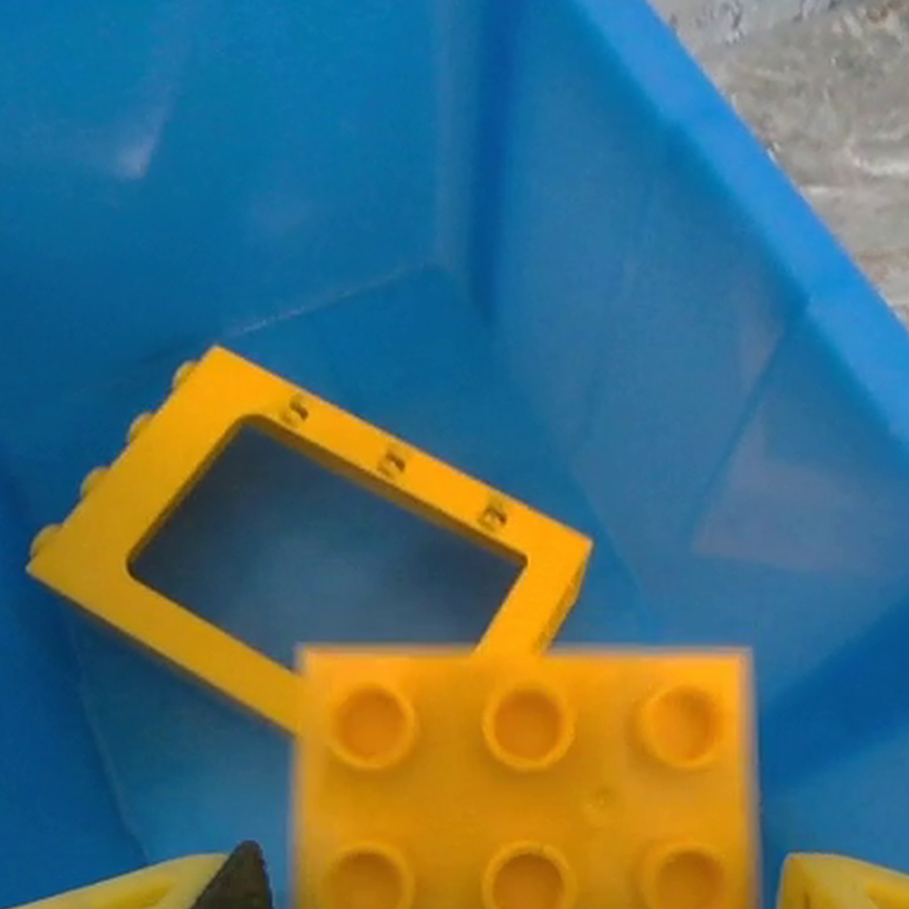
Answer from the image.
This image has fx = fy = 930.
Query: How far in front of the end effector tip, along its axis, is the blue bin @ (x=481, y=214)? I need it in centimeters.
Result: 16.6 cm
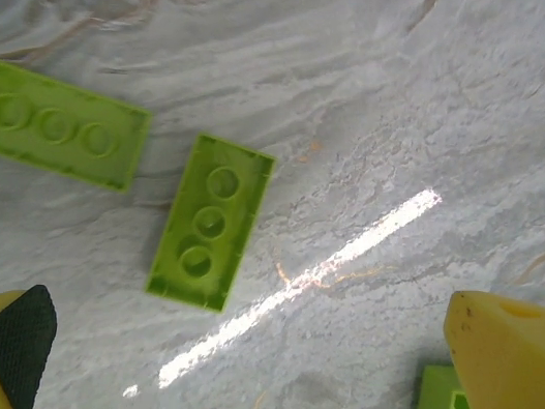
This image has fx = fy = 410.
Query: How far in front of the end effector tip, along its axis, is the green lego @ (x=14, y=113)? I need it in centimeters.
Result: 6.7 cm
